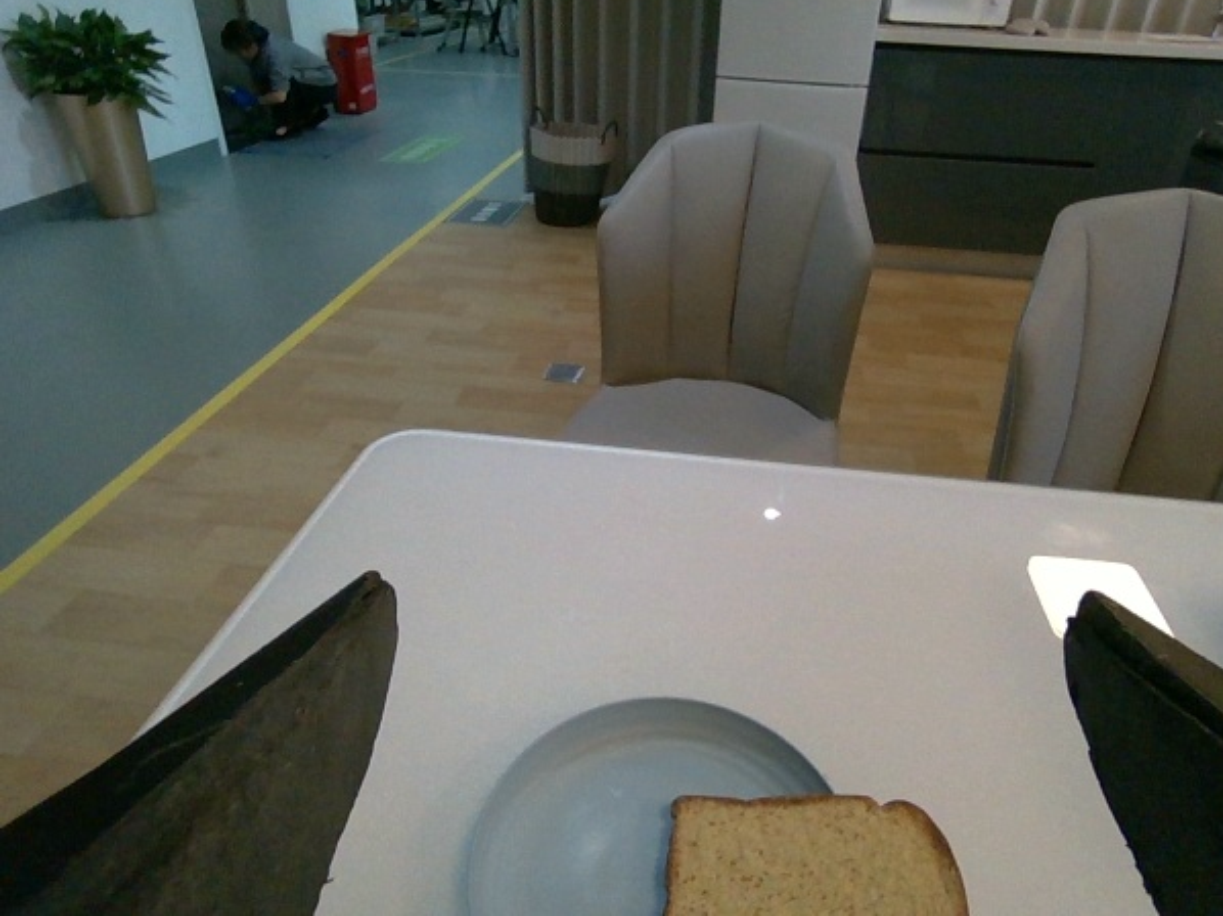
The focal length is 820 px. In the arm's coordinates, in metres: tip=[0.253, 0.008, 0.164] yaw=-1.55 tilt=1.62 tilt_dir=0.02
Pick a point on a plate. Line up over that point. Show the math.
Plate: pixel (594, 806)
Spot straight below the gripper: below the picture
Offset right in the picture ≈ -0.031 m
Offset up in the picture ≈ 0.232 m
Picture right, in the arm's axes = (cos(yaw), sin(yaw)) = (cos(-1.55), sin(-1.55)) = (0.021, -1.000)
Picture up, in the arm's axes = (-sin(yaw), cos(yaw)) = (1.000, 0.021)
Move = offset right * picture right + offset up * picture up = -0.031 * (0.021, -1.000) + 0.232 * (1.000, 0.021) = (0.231, 0.036) m
New position = tip + move = (0.253, 0.008) + (0.231, 0.036) = (0.484, 0.044) m
Distance to move = sqrt(0.231^2 + 0.036^2) = 0.234 m
Lined up before the move (within 0.02 m)? 0.234 >= 0.02, so no
